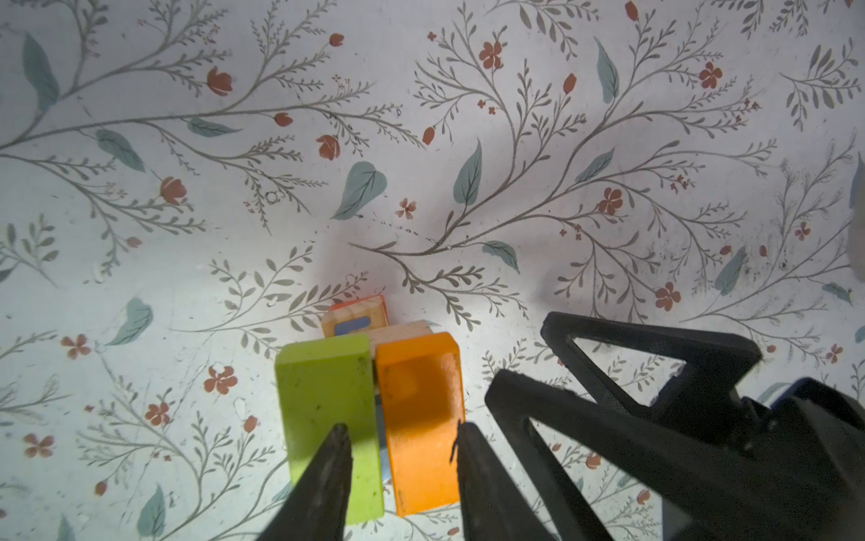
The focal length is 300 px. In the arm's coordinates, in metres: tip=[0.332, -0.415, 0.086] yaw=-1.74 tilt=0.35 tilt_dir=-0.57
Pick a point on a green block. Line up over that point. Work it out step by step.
Green block: pixel (322, 369)
Spot straight below the gripper: (401, 423)
Gap right in the picture ≈ -0.025 m
Gap up in the picture ≈ 0.021 m
Picture right, in the arm's axes = (cos(yaw), sin(yaw)) = (cos(-1.74), sin(-1.74)) = (-0.168, -0.986)
Picture up, in the arm's axes = (-sin(yaw), cos(yaw)) = (0.986, -0.168)
Move = gap right × picture right + gap up × picture up = -0.025 × (-0.168, -0.986) + 0.021 × (0.986, -0.168) = (0.025, 0.021) m
Goal = tip + move = (0.332, -0.415) + (0.025, 0.021) = (0.357, -0.394) m
Length of the move = √(0.025² + 0.021²) = 0.033 m
Lined up before moving (within 0.02 m)? 0.033 ≥ 0.02, so no
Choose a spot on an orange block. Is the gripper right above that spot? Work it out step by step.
Orange block: pixel (419, 363)
Spot straight below the gripper: (401, 423)
Gap right in the picture ≈ 0.007 m
Gap up in the picture ≈ 0.020 m
Picture right, in the arm's axes = (cos(yaw), sin(yaw)) = (cos(-1.74), sin(-1.74)) = (-0.168, -0.986)
Picture up, in the arm's axes = (-sin(yaw), cos(yaw)) = (0.986, -0.168)
Move = gap right × picture right + gap up × picture up = 0.007 × (-0.168, -0.986) + 0.020 × (0.986, -0.168) = (0.019, -0.010) m
Goal = tip + move = (0.332, -0.415) + (0.019, -0.010) = (0.351, -0.425) m
Length of the move = √(0.019² + (-0.010)²) = 0.021 m
Lined up (within 0.02 m)? 0.021 ≥ 0.02, so no
